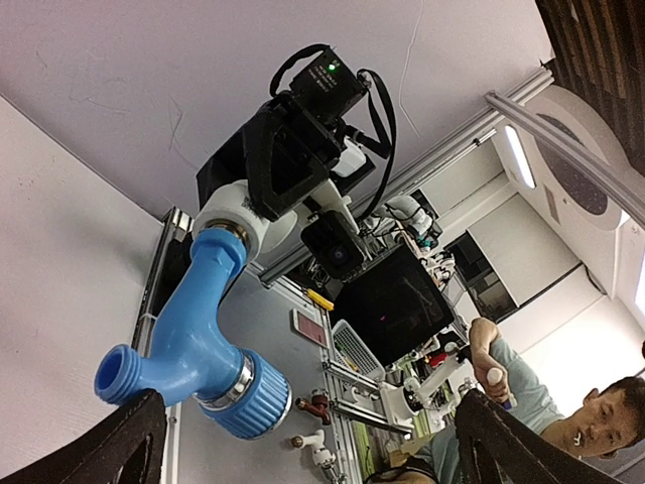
If you measured from the camera, would the spot at pixel (358, 392) or the spot at pixel (326, 448) be closer? Return JSON.
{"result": "spot at pixel (326, 448)"}
Now find how far the spot at pixel (565, 149) is from the spot at pixel (144, 208). Report lengths in mm. Return JSON.
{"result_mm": 859}
I want to know how far the spot at pixel (455, 210) is from the spot at pixel (326, 448). Report lengths in mm. Return JSON.
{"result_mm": 5385}
Looking at this photo, what's the depth of the spot at pixel (532, 414)? Report lengths in mm. Return JSON.
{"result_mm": 755}
The spot at pixel (565, 149) or the spot at pixel (151, 170), which one's closer? Return JSON.
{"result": "spot at pixel (565, 149)"}
how about the spot at pixel (144, 208), is it farther than 400 millimetres from the camera
Return JSON.
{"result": true}
